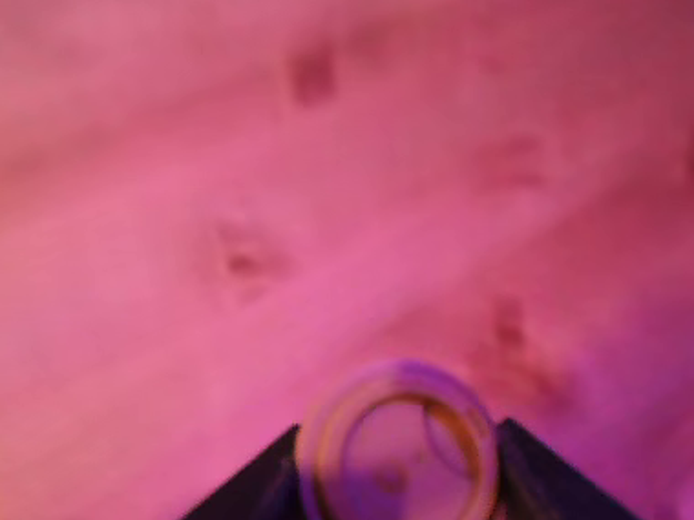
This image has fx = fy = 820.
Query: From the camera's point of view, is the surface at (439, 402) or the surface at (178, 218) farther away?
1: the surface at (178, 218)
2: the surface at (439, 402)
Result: 1
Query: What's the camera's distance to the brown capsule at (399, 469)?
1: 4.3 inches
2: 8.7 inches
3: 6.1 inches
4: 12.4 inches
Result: 1
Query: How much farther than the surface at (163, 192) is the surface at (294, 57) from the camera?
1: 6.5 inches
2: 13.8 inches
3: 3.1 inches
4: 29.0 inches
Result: 3
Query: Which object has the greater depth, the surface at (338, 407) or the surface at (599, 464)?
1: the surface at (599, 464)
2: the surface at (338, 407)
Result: 1
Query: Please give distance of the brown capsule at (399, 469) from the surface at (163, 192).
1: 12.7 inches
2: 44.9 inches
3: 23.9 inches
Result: 1
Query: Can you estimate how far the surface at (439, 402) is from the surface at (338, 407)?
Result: 0.6 inches.
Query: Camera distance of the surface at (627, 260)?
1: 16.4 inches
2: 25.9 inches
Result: 1
